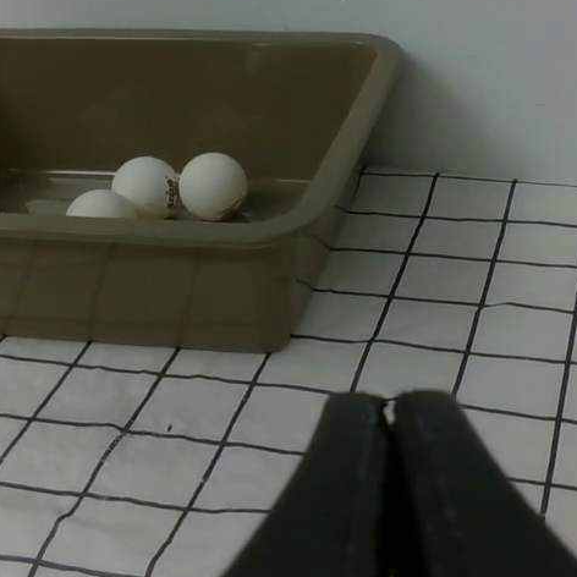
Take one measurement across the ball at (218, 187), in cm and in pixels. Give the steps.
Actual size ≈ 3.9 cm
Endpoints: (179, 187), (247, 187)
Size in pixels = 247 − 179 = 68 px
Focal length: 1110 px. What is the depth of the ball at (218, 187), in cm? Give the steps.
Distance = focal length × actual size ÷ size in pixels = 1110 × 3.9 ÷ 68 = 63.7 cm
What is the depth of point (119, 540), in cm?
44.9
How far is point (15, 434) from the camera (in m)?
0.513
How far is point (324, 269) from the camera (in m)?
0.611
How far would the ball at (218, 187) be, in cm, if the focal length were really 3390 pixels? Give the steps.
Distance = focal length × actual size ÷ size in pixels = 3390 × 3.9 ÷ 68 = 194.4 cm
